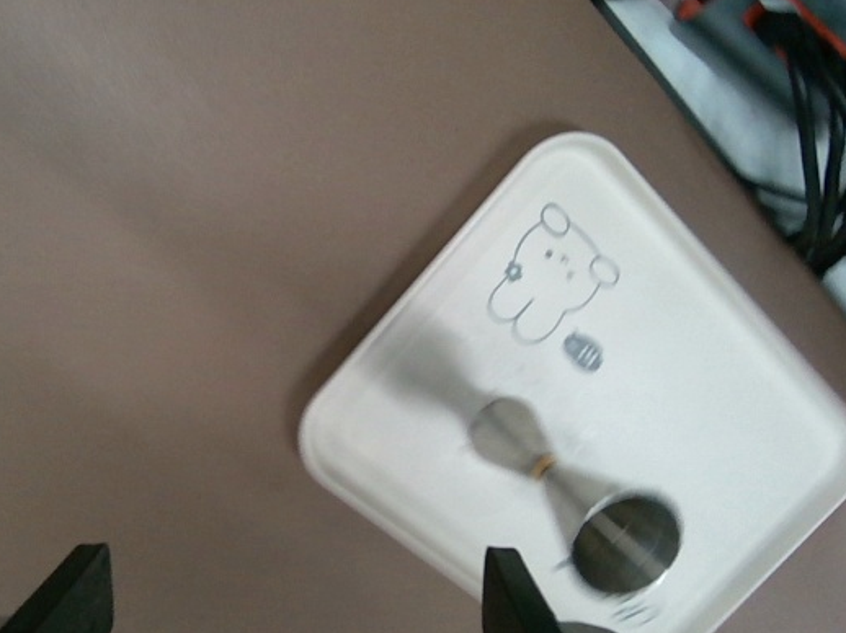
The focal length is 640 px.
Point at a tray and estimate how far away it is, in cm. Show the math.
Position in the image: (722, 389)
Opposite edges: (457, 583), (729, 277)
Apparent span = sqrt((729 - 457)^2 + (583 - 277)^2) = 409 px
Actual span ≈ 23.0 cm
Distance = focal length * actual span / apparent span = 640 * 23.0 / 409 = 36.0 cm
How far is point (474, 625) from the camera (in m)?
0.38
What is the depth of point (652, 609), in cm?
40.3
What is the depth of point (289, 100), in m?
0.28
